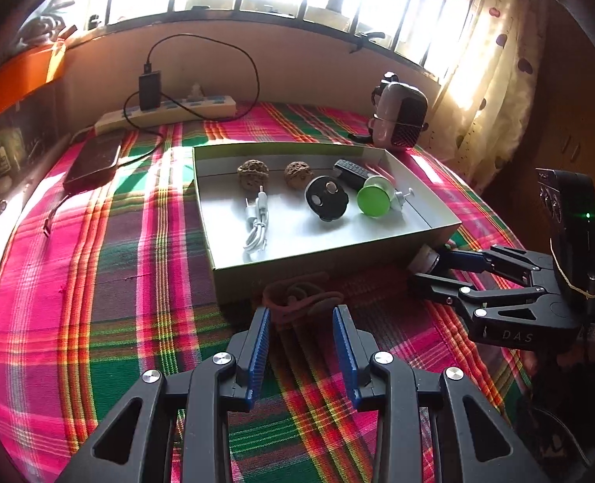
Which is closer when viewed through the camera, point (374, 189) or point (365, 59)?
point (374, 189)

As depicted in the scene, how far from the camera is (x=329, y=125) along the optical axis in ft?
1.43

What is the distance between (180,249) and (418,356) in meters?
0.19

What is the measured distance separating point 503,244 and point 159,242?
0.46 m

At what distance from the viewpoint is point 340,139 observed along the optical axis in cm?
38.2

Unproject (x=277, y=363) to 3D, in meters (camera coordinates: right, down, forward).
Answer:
(-0.011, 0.068, 0.122)

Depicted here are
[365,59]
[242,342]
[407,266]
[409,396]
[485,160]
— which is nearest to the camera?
[409,396]

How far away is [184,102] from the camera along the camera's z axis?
1.112 ft

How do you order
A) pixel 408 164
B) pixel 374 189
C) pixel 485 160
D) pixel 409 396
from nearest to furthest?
pixel 409 396, pixel 374 189, pixel 408 164, pixel 485 160

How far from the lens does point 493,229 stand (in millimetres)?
307

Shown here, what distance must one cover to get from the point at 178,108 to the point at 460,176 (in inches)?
36.34

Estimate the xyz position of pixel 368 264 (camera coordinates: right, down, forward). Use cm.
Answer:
(5.5, 1.8, 17.7)

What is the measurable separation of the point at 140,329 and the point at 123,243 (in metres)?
0.07

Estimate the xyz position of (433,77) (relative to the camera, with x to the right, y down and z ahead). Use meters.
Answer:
(0.439, -0.546, 0.553)

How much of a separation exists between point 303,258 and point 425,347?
0.11 meters

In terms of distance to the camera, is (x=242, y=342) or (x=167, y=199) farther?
(x=167, y=199)

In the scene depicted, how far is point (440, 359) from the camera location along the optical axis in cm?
13.8

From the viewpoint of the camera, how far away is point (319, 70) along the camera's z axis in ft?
1.52

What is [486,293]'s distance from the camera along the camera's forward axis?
116mm

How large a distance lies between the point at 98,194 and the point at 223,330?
197mm

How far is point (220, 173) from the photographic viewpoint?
23.0 centimetres

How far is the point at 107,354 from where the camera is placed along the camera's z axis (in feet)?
0.32

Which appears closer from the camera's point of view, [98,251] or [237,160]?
[98,251]
